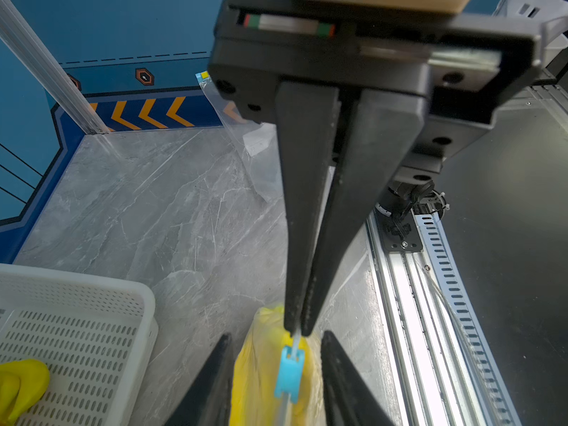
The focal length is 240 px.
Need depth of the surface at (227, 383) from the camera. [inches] Approximately 3.0 inches.
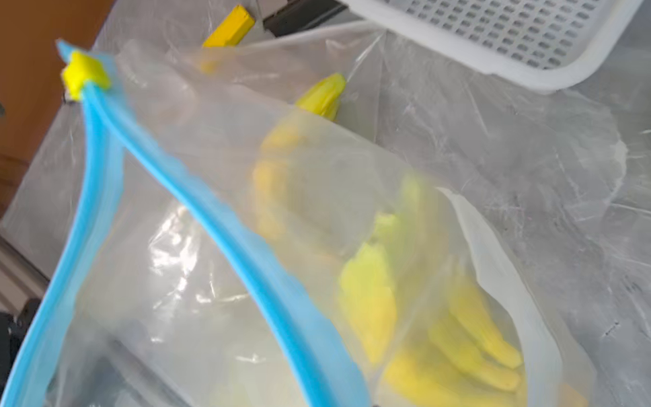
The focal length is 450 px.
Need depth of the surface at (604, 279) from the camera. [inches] Approximately 13.7 inches.
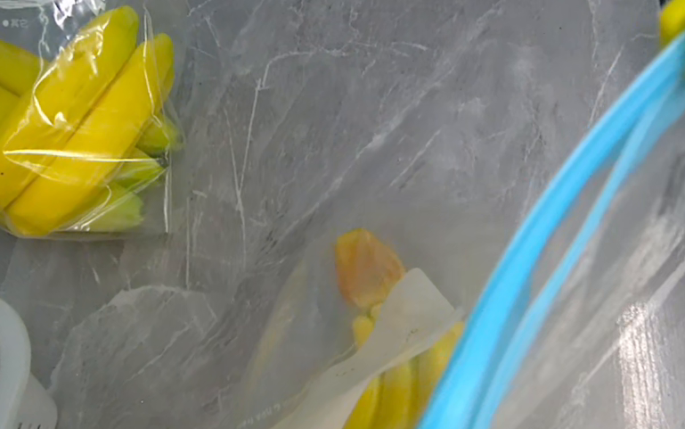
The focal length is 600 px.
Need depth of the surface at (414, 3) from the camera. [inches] Approximately 18.5 inches.
